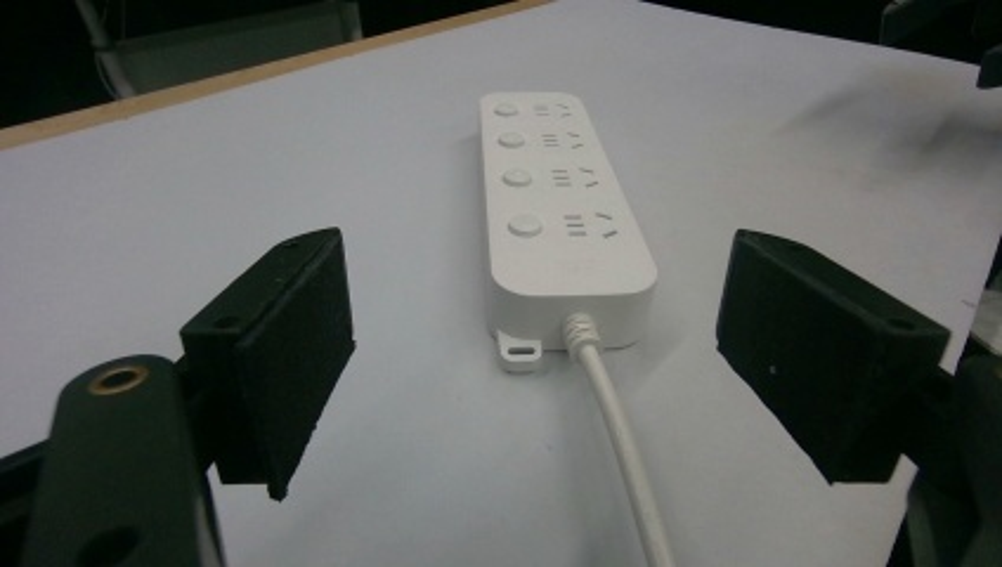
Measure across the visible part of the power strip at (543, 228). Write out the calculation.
Actual size ≈ 6.8 cm
Edge pixels: (485, 232), (636, 224)
Size in pixels = sqrt((636 - 485)^2 + (232 - 224)^2) = 151 px
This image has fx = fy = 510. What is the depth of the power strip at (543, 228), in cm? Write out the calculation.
Distance from the camera = focal length * actual size / size in pixels = 510 * 6.8 / 151 = 23.0 cm
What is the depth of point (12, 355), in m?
0.21
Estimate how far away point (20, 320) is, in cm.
22.7
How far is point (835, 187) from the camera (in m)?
0.32
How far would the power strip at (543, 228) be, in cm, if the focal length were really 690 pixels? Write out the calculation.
Distance from the camera = focal length * actual size / size in pixels = 690 * 6.8 / 151 = 31.1 cm
